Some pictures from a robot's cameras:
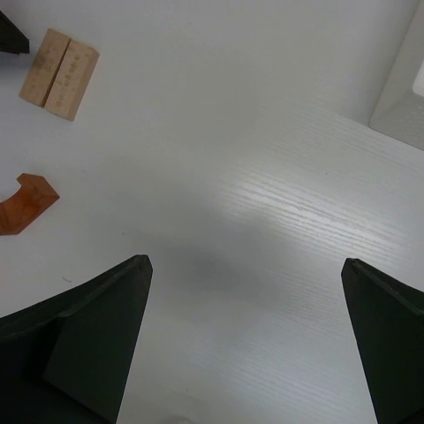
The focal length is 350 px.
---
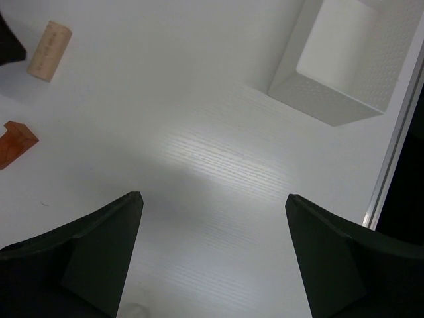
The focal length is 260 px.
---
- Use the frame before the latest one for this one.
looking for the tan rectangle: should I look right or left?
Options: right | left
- left
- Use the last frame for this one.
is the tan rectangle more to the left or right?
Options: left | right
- left
